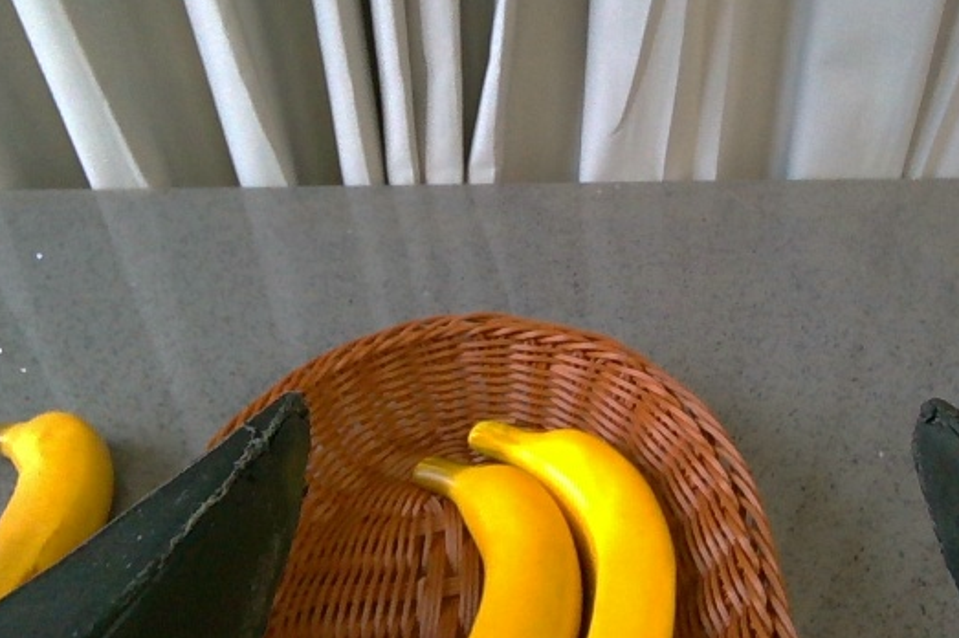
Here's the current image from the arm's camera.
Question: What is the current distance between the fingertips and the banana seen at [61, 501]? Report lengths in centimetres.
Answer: Around 34.1 cm to the banana seen at [61, 501].

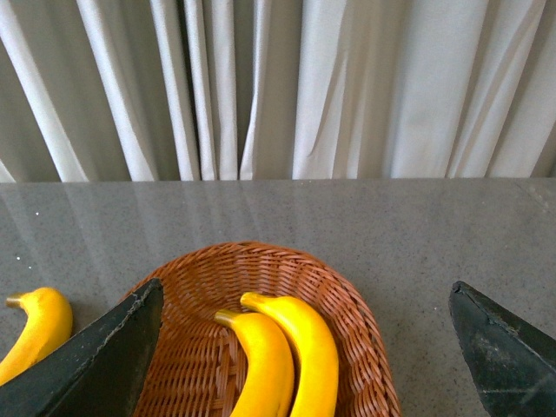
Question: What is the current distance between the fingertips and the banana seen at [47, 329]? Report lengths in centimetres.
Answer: Around 34.1 cm to the banana seen at [47, 329].

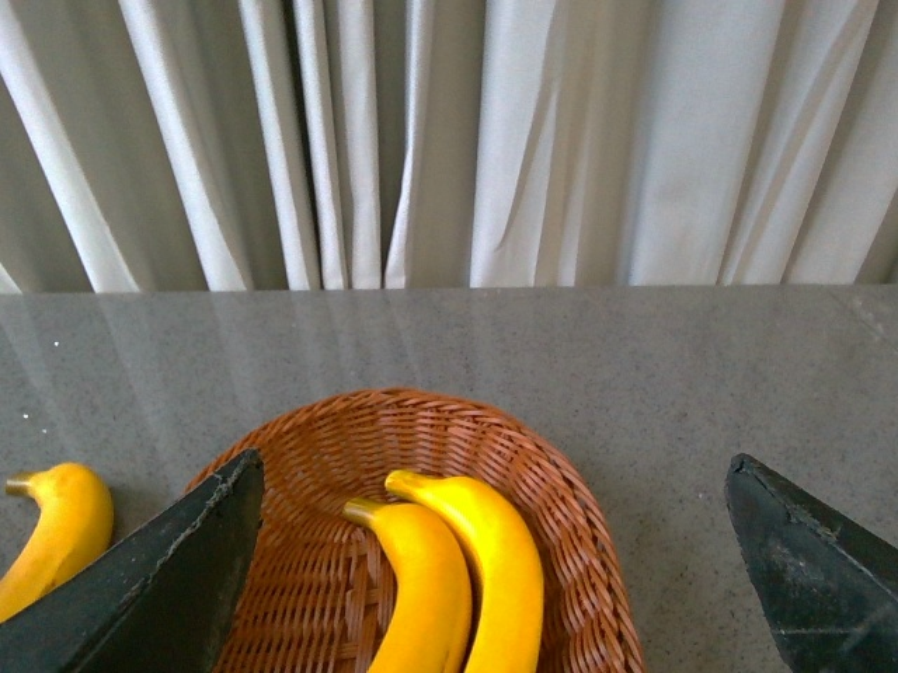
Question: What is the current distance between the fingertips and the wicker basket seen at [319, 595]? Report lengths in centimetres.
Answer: Around 26.6 cm to the wicker basket seen at [319, 595].

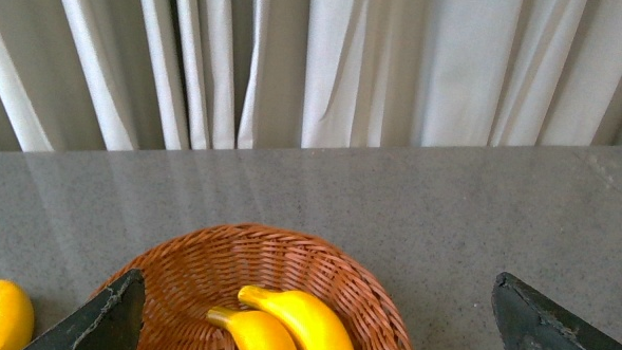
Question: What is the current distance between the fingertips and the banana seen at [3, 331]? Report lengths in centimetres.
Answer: Around 34.1 cm to the banana seen at [3, 331].

